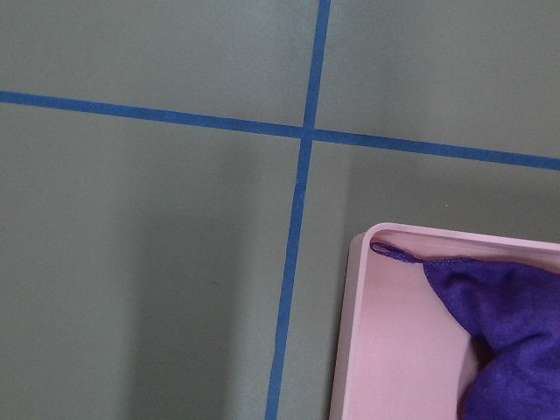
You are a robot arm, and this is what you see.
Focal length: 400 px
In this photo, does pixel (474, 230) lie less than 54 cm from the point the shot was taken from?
Yes.
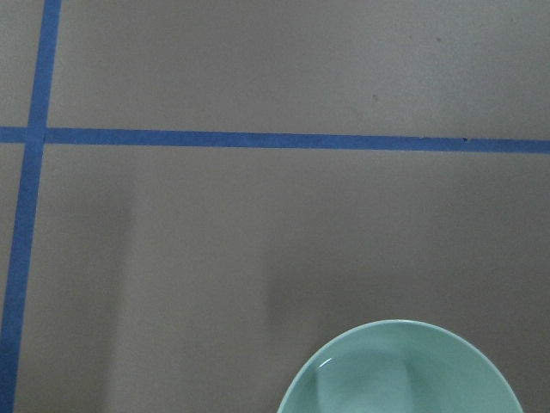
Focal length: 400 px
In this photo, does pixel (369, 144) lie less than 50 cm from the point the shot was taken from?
Yes.
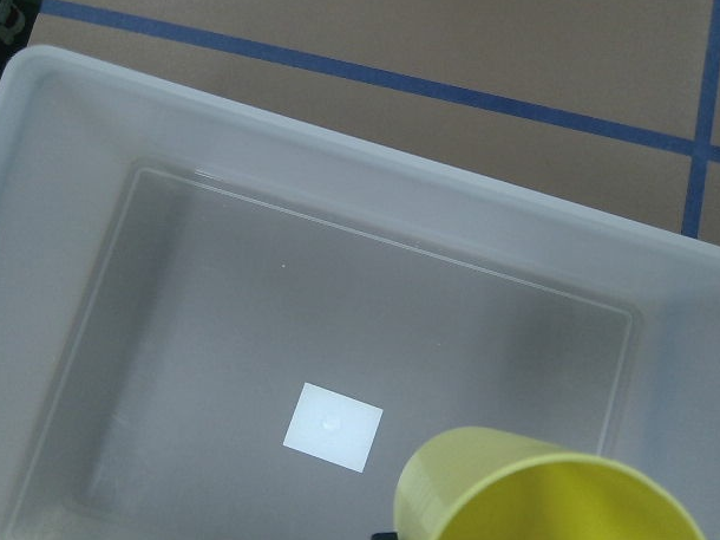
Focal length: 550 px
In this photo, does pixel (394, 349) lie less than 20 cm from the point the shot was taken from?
No.
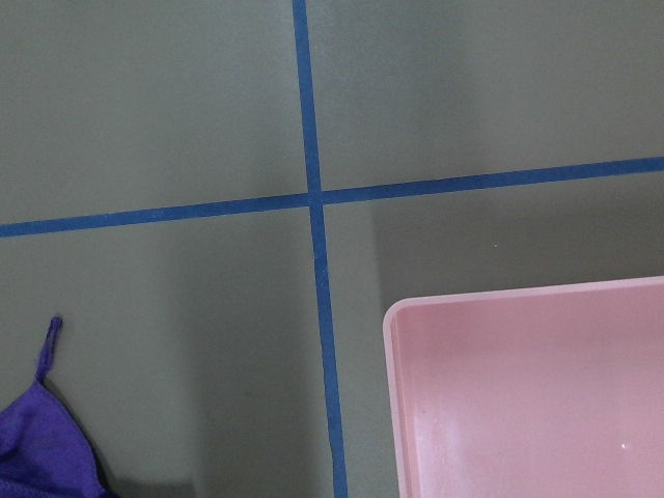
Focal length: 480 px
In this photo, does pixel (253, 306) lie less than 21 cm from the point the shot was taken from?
No.
